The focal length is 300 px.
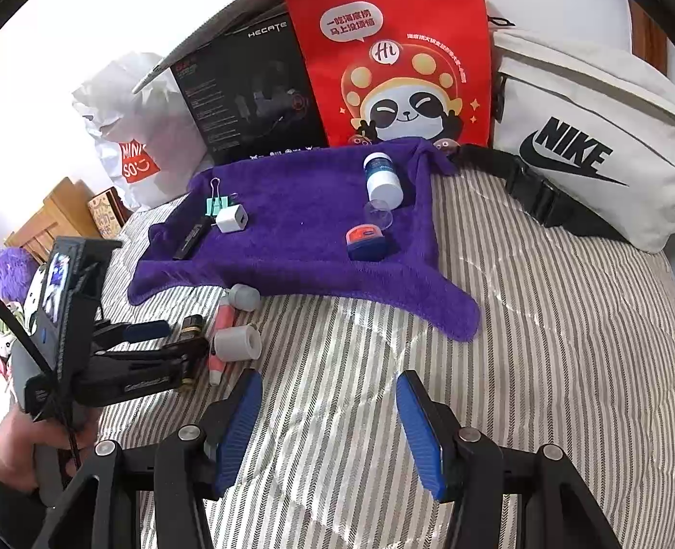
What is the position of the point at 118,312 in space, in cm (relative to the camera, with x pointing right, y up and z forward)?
(-29.9, -4.6, 32.3)

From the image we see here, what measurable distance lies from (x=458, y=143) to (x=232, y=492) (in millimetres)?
451

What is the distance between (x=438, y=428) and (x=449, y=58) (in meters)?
0.371

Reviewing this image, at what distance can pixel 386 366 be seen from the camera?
0.680 ft

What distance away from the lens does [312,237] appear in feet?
1.020

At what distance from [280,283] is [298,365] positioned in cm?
7.5

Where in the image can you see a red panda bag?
(396, 58)

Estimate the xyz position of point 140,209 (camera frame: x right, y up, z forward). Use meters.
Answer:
(-0.396, 0.142, 0.495)

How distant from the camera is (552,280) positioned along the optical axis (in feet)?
0.718

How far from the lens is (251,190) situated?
0.410 meters

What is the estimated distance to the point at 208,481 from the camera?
0.187 ft

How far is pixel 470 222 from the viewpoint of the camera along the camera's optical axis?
0.938 ft

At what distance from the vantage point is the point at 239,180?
41.8 centimetres

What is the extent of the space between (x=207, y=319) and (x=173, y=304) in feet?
0.208

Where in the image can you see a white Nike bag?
(588, 140)

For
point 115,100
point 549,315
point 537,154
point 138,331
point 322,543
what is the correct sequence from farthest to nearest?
point 115,100, point 537,154, point 138,331, point 549,315, point 322,543

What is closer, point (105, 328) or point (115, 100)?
point (105, 328)

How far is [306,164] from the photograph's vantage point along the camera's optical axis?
386 millimetres

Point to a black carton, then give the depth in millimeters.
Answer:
(246, 101), 373 millimeters

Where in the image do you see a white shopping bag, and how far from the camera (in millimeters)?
(140, 131), 345 millimeters

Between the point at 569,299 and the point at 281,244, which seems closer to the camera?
the point at 569,299
